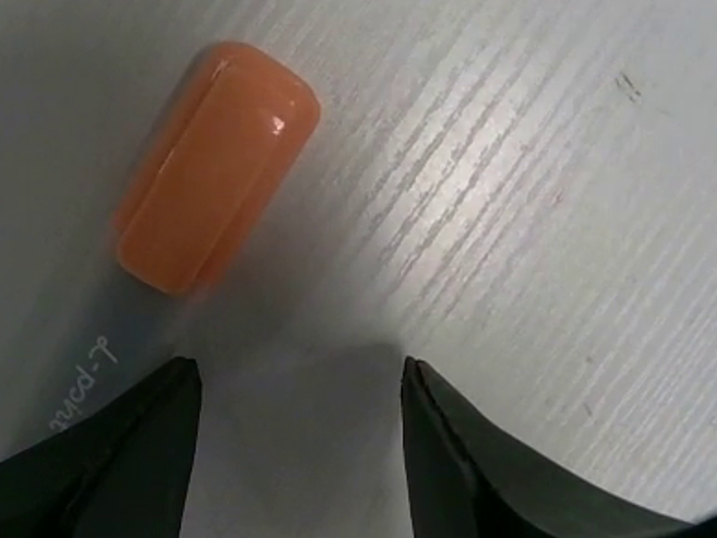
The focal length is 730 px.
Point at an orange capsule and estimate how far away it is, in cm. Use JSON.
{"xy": [241, 122], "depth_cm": 12.7}
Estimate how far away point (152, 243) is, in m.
0.131
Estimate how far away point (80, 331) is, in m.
0.146
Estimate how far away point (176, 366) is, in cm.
13.8
